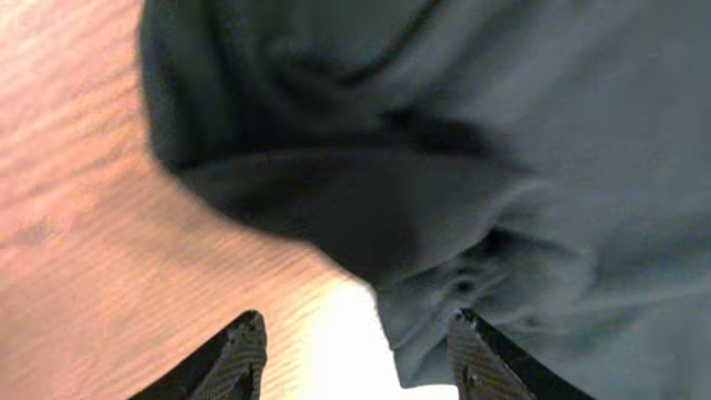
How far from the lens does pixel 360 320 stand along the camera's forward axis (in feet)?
0.562

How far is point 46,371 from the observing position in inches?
6.98

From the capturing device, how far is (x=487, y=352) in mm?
74

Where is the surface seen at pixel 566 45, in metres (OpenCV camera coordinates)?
(0.092, -0.069, 0.158)

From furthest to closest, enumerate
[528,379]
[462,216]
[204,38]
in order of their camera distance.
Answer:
1. [204,38]
2. [462,216]
3. [528,379]

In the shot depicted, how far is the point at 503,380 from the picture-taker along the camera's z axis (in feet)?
0.220

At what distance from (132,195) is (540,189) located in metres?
0.192

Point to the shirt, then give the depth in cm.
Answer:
(446, 167), 15.2 cm

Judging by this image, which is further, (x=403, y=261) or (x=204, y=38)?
(x=204, y=38)

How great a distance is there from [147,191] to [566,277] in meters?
0.197

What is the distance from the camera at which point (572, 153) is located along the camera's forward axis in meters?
0.158

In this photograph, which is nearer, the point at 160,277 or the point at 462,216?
the point at 462,216

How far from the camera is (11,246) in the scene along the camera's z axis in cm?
17.8

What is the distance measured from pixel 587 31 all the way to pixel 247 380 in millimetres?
190

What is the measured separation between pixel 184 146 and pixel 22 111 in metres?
0.088

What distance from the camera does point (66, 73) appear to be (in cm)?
17.8

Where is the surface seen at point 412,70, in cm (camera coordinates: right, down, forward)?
(2.4, -5.6, 15.7)

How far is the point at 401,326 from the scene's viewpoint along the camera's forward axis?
0.155 meters
